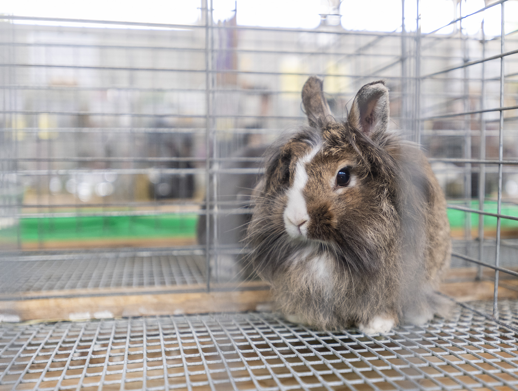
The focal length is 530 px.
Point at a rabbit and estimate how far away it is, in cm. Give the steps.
Pixel: (350, 219)
Endpoints: (319, 78), (373, 333)
Apparent size = sqrt((373 - 319)**2 + (333 - 78)**2) = 261 px
Real size ~ 22.0 cm
Distance = focal length * real size / apparent size = 530 * 22.0 / 261 = 44.7 cm
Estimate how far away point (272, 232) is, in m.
0.46
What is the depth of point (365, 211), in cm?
43.2
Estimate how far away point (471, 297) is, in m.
0.56
